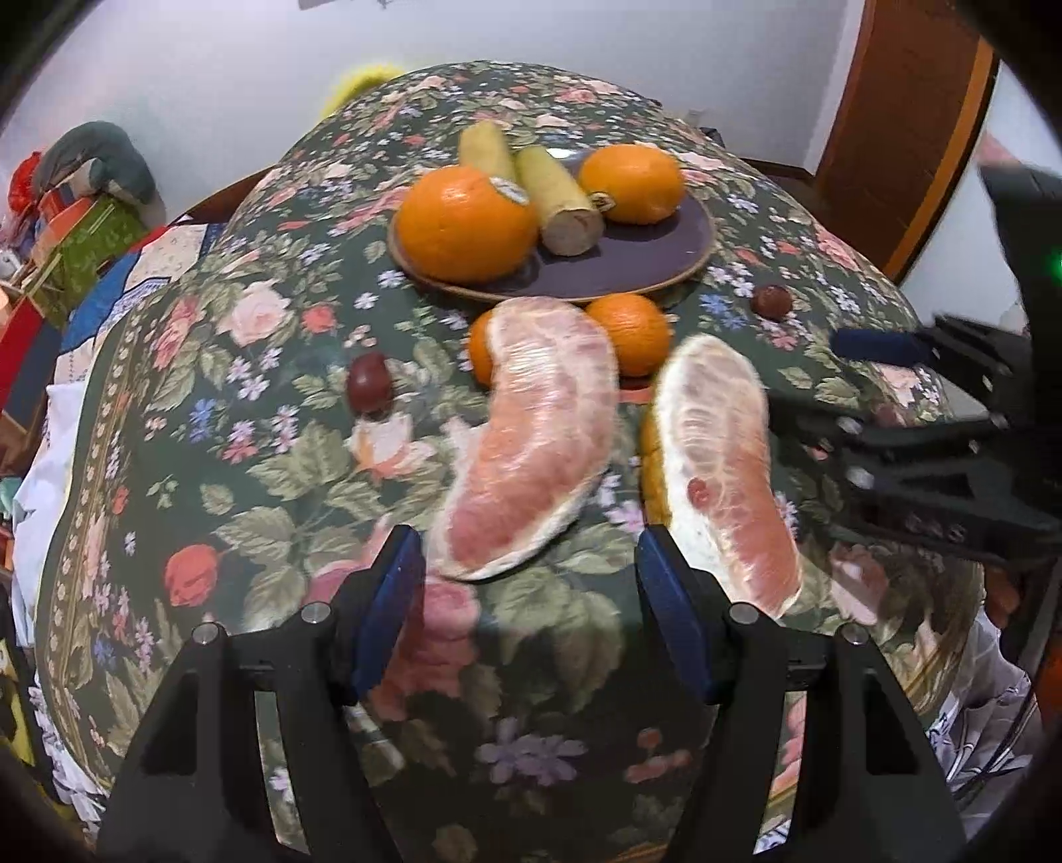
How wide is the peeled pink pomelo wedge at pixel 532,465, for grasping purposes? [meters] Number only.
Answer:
0.041
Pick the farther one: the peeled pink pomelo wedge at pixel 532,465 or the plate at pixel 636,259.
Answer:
plate
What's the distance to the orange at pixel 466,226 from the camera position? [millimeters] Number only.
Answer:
154
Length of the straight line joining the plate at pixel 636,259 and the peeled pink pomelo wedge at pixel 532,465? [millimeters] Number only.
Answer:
145
